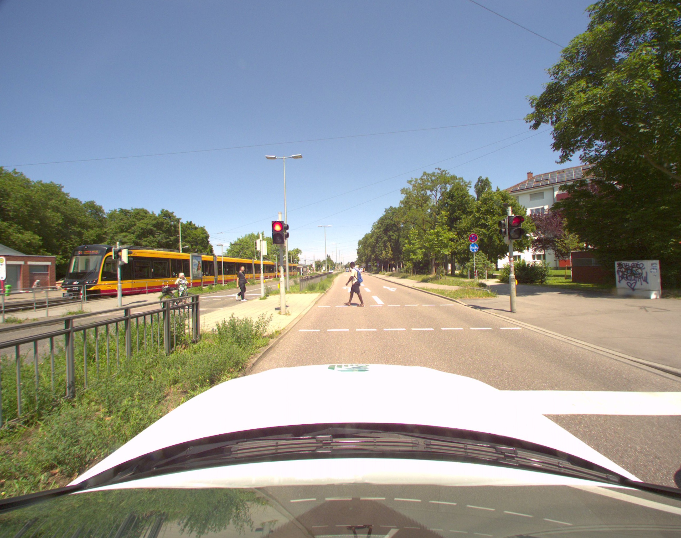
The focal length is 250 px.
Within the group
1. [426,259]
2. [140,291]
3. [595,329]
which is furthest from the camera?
[426,259]

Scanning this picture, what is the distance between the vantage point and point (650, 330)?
17.6 feet

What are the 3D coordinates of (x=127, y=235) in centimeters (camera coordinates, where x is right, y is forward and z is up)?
(-4380, 5130, 633)

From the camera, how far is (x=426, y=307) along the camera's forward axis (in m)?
9.59

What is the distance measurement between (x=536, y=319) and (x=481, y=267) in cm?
2146

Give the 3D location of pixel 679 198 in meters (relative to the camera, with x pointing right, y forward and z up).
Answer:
(12.41, 9.48, 2.53)

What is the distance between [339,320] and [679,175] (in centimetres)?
1471

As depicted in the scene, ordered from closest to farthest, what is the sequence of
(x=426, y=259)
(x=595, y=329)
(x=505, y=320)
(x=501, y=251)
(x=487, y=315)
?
(x=595, y=329) → (x=505, y=320) → (x=487, y=315) → (x=501, y=251) → (x=426, y=259)

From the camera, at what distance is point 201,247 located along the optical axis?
69.8 m

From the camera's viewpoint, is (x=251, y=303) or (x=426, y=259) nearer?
(x=251, y=303)

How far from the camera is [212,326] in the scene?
636 cm

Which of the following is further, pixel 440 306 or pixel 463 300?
pixel 463 300

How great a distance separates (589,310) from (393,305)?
5934 millimetres

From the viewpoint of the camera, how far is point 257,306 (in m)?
9.93

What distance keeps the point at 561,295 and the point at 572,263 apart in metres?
10.9

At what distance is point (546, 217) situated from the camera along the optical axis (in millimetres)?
30946

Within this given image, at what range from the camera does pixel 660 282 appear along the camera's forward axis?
1066 centimetres

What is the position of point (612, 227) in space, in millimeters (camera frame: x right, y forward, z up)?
(11886, 11340, 1767)

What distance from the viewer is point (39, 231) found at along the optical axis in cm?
5212

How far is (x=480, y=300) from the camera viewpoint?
10630 mm

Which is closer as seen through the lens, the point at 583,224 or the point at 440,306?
the point at 440,306

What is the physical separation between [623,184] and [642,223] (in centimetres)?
279

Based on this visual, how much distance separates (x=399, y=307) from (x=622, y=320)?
5.88 metres
